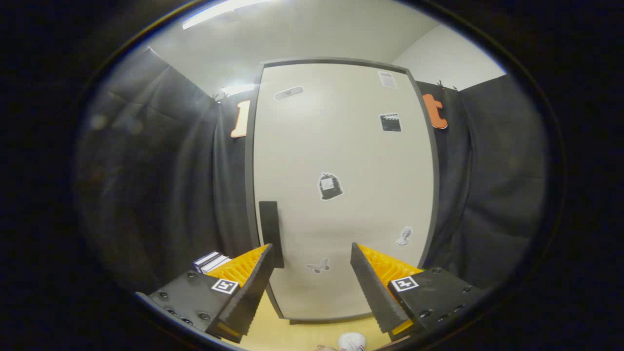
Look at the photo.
In this picture, how far from the camera is the shoe cabinet door at (341, 161)?
0.268 metres.
Which of these two is further from the camera: the dark vertical handle at (271, 229), the spot at pixel (439, 259)?
The spot at pixel (439, 259).
Is the spot at pixel (181, 163) or the spot at pixel (385, 196) the nearer one?
The spot at pixel (385, 196).
What is the depth value of the spot at pixel (317, 116)?
0.267 metres.
How far does the dark vertical handle at (271, 229) sit from the shoe cabinet door at (341, 161)?
0.179 metres.
